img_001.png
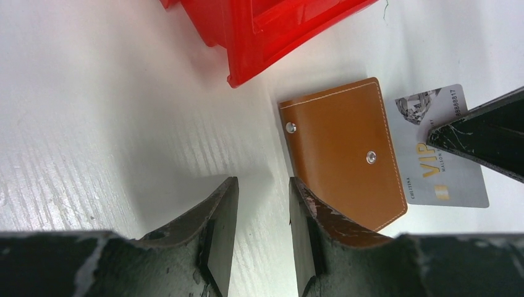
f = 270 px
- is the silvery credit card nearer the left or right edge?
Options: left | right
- right
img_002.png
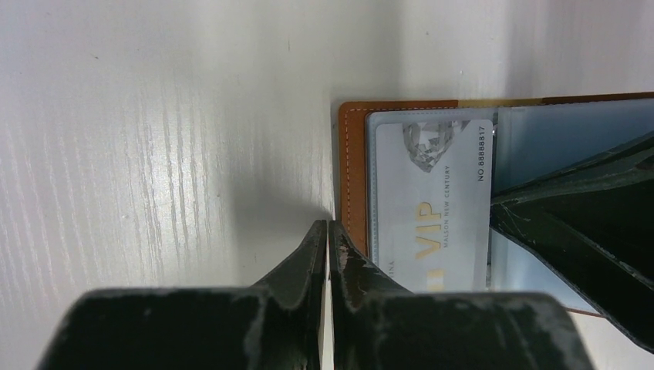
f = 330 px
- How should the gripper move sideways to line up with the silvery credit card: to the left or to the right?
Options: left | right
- right
